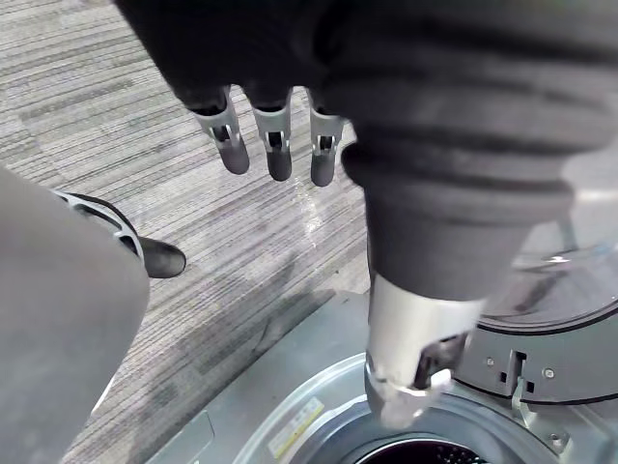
farther object (point <449, 436> | point <538, 420>):
point <449, 436>
point <27, 387> camera distance:
9.0 cm
point <45, 216> z-depth:
11.1 cm
distance from camera to point <470, 262>:
6.4 cm
nearest pick (point <233, 405>, point <280, 305>):
point <233, 405>
line length point <45, 216> to point <449, 436>:
39.0 cm
